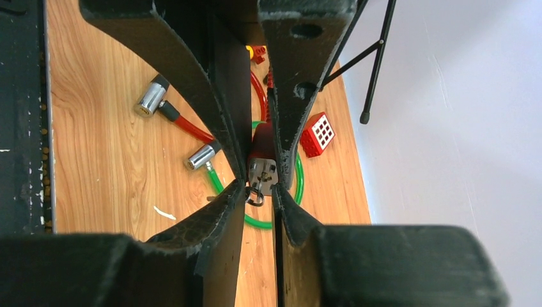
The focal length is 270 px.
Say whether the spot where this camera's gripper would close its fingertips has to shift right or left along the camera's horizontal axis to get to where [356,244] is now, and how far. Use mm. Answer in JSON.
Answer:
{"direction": "right", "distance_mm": 17}

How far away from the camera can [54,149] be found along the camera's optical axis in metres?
0.27

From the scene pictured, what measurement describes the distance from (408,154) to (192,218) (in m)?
0.74

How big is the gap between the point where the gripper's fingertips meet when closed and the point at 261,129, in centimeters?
3.3

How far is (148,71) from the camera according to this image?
364 millimetres

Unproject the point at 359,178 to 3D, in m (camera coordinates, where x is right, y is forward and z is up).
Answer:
(0.253, 0.760, -0.073)

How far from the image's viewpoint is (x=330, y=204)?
622mm

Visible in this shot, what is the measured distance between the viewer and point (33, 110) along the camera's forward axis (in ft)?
0.87

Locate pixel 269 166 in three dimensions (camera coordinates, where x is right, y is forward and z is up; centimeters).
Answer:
(0.1, 14.7, -0.8)

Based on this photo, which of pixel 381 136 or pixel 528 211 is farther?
pixel 381 136

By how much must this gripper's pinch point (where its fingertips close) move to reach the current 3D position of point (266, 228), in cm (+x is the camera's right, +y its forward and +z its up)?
(0.3, 30.5, -10.9)

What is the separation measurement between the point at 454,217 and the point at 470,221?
32 mm

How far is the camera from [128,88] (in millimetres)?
340

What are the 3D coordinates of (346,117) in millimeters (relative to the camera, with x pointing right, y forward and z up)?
(222, 782, 99)

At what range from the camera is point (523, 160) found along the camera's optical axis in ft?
1.87

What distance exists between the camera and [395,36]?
0.74m

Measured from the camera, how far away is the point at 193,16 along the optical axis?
8.4cm

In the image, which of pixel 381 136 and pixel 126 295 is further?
pixel 381 136

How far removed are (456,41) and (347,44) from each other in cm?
28.8

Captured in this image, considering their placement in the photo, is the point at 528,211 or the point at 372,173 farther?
the point at 372,173

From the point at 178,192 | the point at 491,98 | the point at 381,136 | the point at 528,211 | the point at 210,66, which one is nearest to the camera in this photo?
the point at 210,66

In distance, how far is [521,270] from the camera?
1.875 feet

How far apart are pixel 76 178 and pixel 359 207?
636mm

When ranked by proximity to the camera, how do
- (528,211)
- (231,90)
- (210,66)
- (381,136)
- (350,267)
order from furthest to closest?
1. (381,136)
2. (528,211)
3. (231,90)
4. (210,66)
5. (350,267)

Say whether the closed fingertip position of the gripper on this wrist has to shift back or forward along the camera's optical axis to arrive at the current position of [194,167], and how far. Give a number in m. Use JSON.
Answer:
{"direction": "forward", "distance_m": 0.214}

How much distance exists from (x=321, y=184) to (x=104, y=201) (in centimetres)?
43.5

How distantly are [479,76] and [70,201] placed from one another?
31.41 inches
